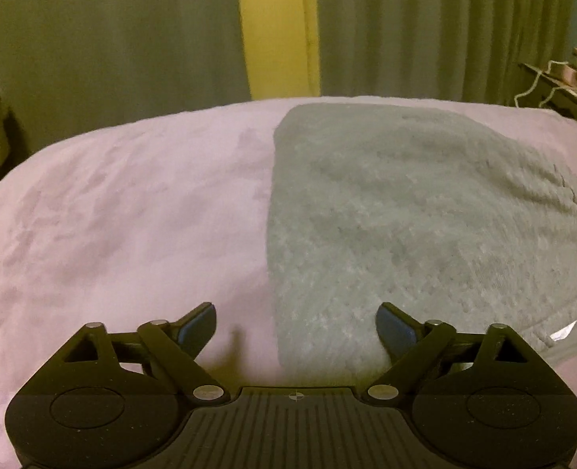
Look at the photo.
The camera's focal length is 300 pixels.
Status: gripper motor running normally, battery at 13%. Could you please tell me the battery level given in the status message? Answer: 13%
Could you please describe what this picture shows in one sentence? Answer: A grey-green piece of fabric lies spread on a pale pink, cloth-like surface, with the black fingers of a gripper in the foreground and a dark backdrop with a yellow vertical strip behind.
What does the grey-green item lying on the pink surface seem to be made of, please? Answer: Soft fabric
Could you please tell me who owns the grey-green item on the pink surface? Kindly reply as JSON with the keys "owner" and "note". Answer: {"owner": null, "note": "I can't tell who owns it from the photo."}
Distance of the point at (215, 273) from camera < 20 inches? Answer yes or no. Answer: yes
